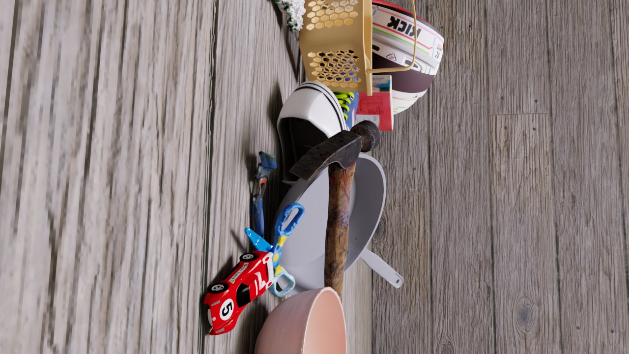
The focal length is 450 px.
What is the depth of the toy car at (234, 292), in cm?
39.8
